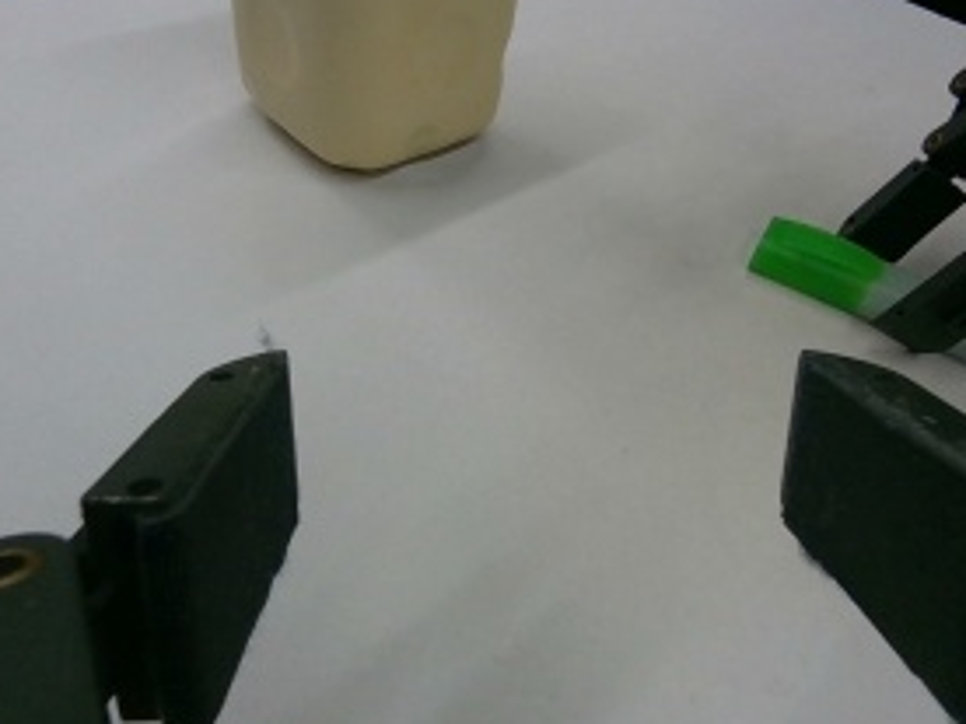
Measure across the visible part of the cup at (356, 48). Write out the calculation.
Real size ≈ 9.7 cm
Endpoints: (239, 48), (505, 48)
Size in pixels = 505 − 239 = 266 px
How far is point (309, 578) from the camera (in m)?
0.173
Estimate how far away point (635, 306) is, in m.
0.255
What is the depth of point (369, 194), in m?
0.280
